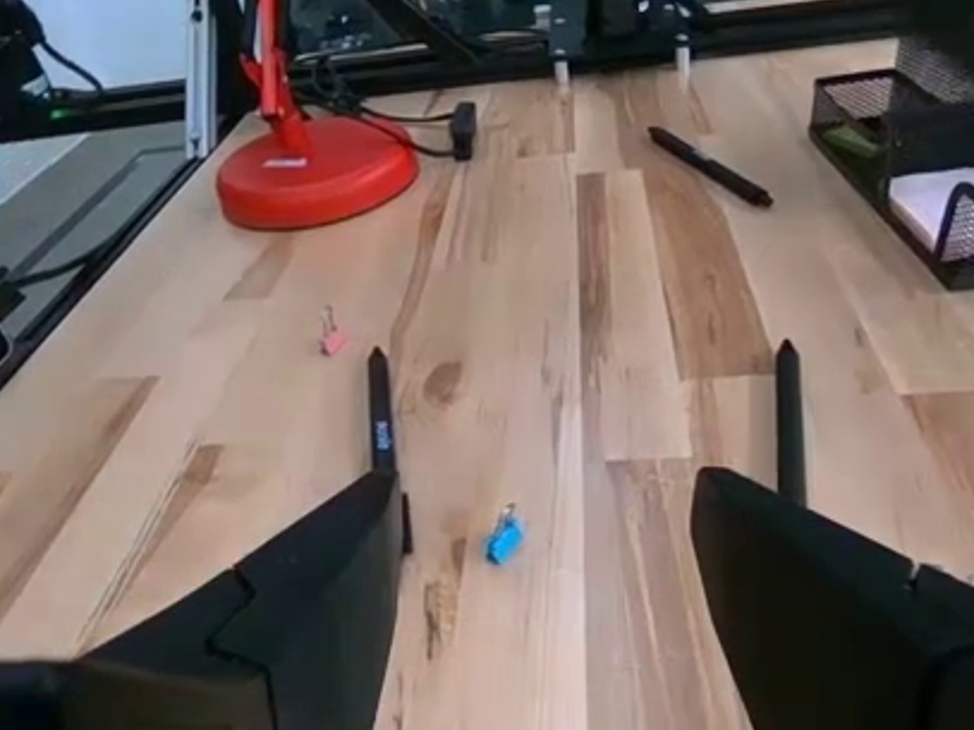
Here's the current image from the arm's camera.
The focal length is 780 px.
Suppose the pink clip at (336, 338) is pushed on its left side, camera view. Does it slide toward the blue clip at (506, 537)?
Answer:
yes
From the camera's view, which way should the pink clip at (336, 338) be slid if it is meant to get closer to the blue clip at (506, 537) sideways: left or right?
Answer:
right
